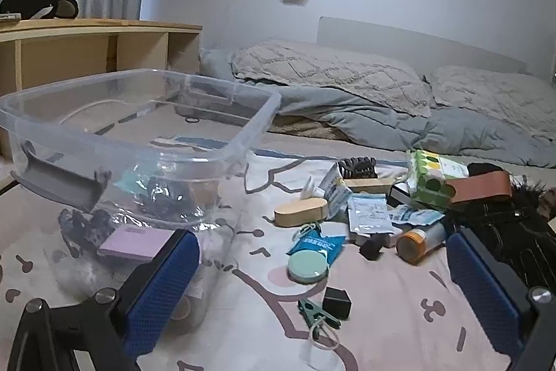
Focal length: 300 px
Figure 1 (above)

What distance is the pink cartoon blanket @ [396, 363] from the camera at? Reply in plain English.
That's 22.2 centimetres.
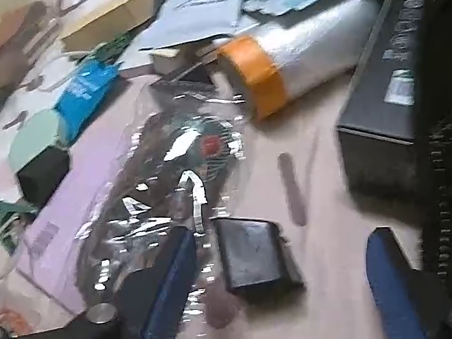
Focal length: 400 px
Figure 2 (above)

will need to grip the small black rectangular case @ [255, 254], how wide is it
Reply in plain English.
I'd say 2.4 centimetres.
